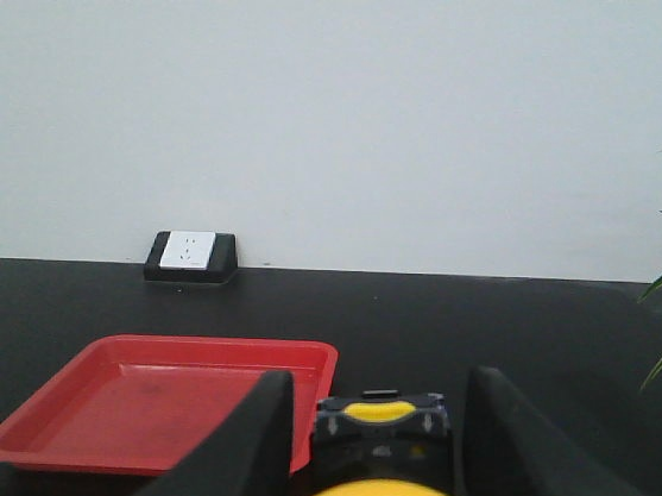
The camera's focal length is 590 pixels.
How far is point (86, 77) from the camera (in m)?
1.028
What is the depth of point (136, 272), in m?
1.118
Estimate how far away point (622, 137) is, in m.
1.026
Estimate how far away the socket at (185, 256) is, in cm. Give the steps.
Actual span ≈ 15.5 cm
Edge pixels: (149, 255), (236, 258)
Span in the image = sqrt((236 - 149)^2 + (258 - 255)^2) = 87 px
Depth = focal length * actual span / span in the image = 590 * 15.5 / 87 = 105.1 cm
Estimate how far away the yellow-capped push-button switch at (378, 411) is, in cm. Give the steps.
Actual span ≈ 1.3 cm
Edge pixels: (344, 412), (414, 410)
Span in the image = sqrt((414 - 344)^2 + (412 - 410)^2) = 70 px
Depth = focal length * actual span / span in the image = 590 * 1.3 / 70 = 11.0 cm
